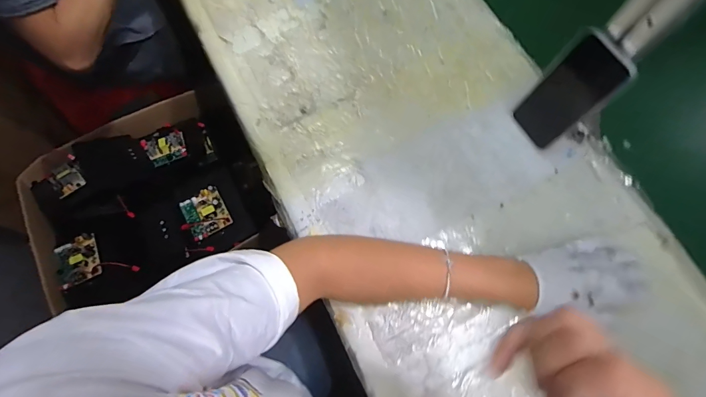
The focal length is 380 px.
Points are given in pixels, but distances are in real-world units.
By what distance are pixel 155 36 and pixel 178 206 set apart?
15.44 inches

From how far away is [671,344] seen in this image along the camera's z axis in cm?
41.4

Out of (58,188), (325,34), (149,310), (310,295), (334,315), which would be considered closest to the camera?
(149,310)

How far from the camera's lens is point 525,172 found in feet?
1.632

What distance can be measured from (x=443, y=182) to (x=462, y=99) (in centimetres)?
13.1

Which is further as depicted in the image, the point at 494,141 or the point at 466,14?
the point at 466,14

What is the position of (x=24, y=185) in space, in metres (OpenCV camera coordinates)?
(-0.777, -0.031, 0.894)

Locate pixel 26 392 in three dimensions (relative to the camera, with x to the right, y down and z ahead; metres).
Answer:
(-0.161, 0.096, 0.187)

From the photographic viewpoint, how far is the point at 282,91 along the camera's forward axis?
0.544 metres

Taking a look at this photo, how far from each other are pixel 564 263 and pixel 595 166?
0.509ft

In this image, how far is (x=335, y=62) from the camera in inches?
22.00

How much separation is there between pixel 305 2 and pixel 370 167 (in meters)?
0.296

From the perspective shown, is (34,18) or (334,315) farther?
(34,18)

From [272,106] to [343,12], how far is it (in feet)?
0.635

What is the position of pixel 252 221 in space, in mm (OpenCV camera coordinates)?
(-229, 52, 863)

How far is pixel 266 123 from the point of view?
527mm

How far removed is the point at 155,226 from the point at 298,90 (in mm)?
530

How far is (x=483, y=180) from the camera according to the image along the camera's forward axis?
49.9 cm

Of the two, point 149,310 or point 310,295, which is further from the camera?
point 310,295

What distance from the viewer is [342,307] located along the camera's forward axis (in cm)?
44.9

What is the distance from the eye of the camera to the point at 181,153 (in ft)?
3.142

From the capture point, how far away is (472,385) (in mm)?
422

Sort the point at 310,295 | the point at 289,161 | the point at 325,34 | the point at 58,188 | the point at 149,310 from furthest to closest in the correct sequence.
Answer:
the point at 58,188 → the point at 325,34 → the point at 289,161 → the point at 310,295 → the point at 149,310
